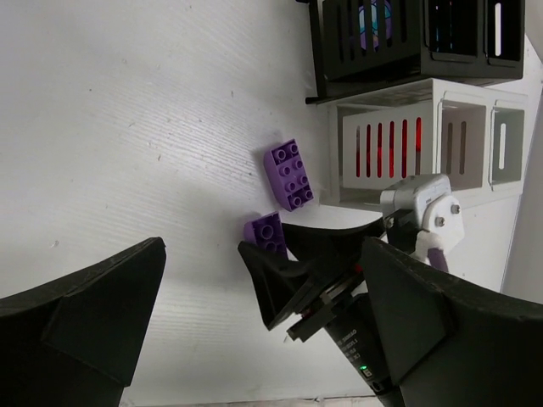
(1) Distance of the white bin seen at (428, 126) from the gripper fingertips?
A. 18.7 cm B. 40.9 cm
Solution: A
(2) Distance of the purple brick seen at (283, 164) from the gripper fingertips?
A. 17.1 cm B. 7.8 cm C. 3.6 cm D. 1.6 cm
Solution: A
